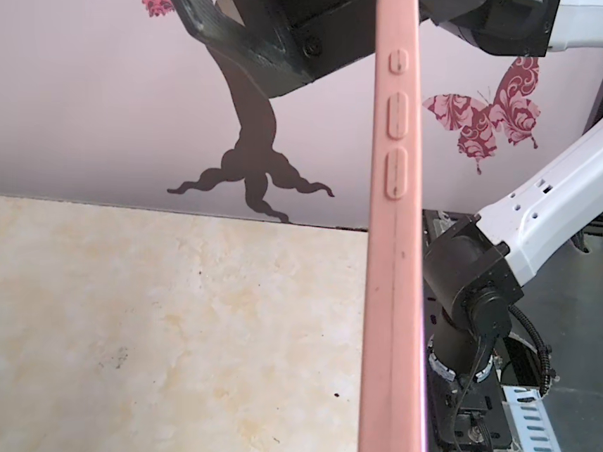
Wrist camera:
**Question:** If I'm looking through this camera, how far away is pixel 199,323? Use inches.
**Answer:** 20.8 inches

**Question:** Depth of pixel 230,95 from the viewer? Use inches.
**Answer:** 27.5 inches

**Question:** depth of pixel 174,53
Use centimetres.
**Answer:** 68.1 centimetres

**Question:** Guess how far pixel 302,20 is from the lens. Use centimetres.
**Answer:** 19.9 centimetres

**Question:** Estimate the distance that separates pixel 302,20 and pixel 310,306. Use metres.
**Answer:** 0.392 metres

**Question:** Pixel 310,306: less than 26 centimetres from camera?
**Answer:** no

